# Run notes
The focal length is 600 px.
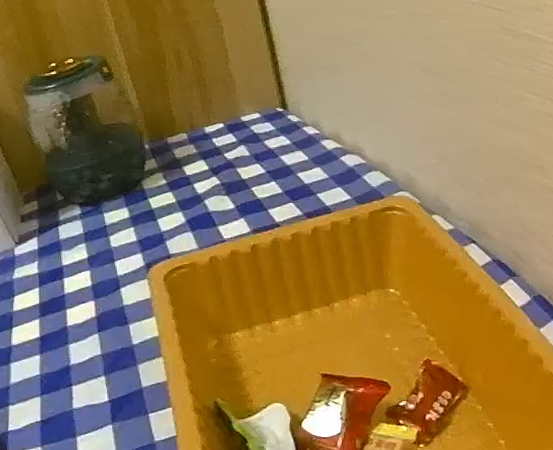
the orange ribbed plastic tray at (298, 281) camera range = 476 mm
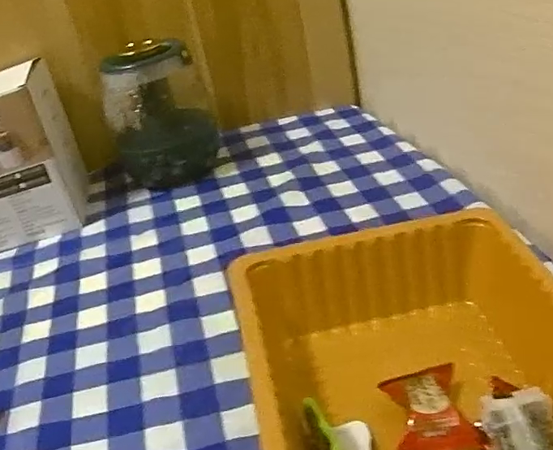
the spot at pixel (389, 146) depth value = 737 mm
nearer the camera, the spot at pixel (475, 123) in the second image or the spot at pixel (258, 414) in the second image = The spot at pixel (258, 414) in the second image
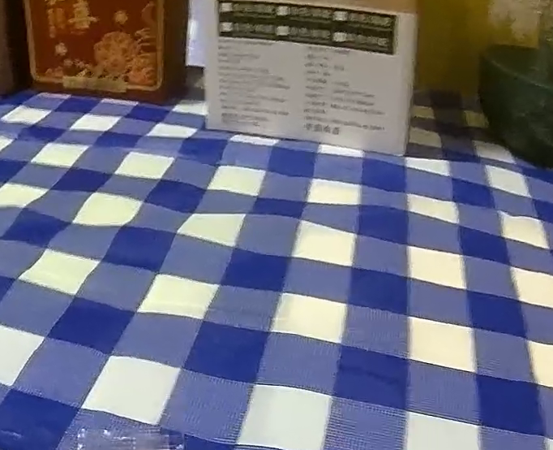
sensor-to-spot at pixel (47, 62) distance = 436 mm
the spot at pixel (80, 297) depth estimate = 243 mm
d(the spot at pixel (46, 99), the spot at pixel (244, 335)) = 301 mm
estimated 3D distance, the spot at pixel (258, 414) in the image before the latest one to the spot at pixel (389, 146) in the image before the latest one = 484 mm
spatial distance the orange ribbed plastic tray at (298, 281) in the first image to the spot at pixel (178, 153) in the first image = 388 mm
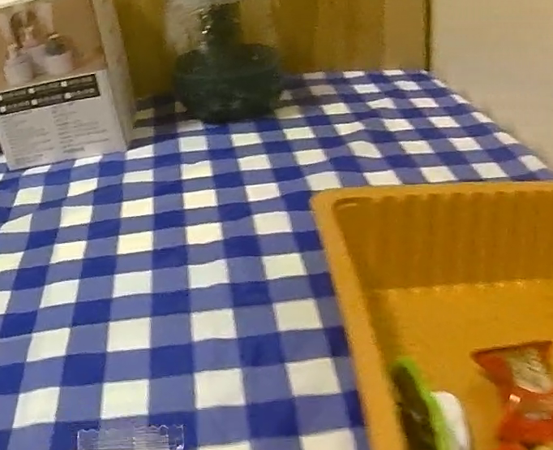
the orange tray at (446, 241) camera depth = 407 mm
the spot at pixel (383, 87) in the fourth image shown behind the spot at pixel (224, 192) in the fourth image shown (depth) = 209 mm
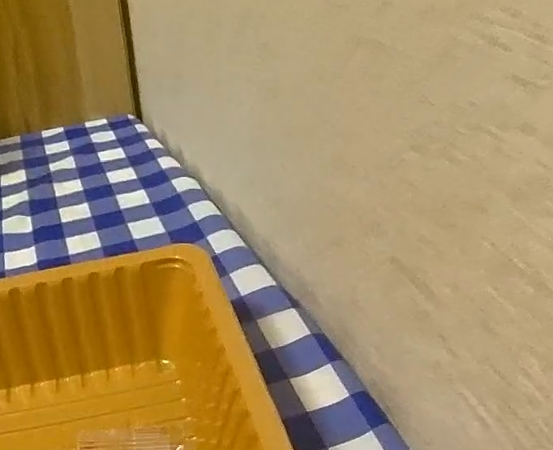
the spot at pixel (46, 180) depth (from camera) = 606 mm
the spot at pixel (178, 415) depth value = 336 mm
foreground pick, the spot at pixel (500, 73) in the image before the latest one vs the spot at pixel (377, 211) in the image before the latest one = The spot at pixel (377, 211) in the image before the latest one
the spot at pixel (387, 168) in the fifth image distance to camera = 301 mm
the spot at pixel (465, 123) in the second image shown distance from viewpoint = 616 mm
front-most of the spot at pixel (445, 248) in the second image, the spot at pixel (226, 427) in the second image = The spot at pixel (226, 427) in the second image
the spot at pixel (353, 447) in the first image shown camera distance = 340 mm
